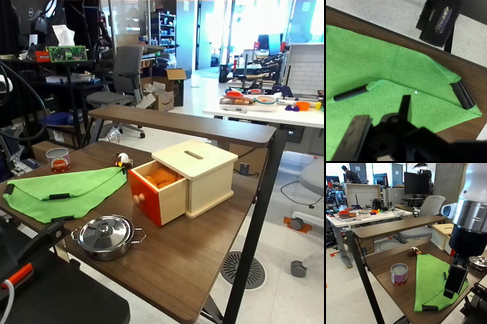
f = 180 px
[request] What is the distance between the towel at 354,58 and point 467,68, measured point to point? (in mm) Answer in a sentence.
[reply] Measured point to point, the towel at 354,58 and point 467,68 are 153 mm apart.
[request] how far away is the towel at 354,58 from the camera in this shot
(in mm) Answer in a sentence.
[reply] In this image, the depth of the towel at 354,58 is roughly 249 mm.
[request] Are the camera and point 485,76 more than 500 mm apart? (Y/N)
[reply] N
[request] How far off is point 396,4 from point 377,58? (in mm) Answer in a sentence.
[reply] As the crow flies, point 377,58 to point 396,4 is 689 mm.
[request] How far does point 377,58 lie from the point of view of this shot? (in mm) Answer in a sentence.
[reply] The scene depth at point 377,58 is 246 mm.
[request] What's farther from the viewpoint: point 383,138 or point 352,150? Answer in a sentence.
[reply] Between point 352,150 and point 383,138, the one that lies farther from the camera is point 383,138.
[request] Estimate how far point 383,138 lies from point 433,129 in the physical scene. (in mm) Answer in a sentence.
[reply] The actual distance between point 433,129 and point 383,138 is close to 178 mm.
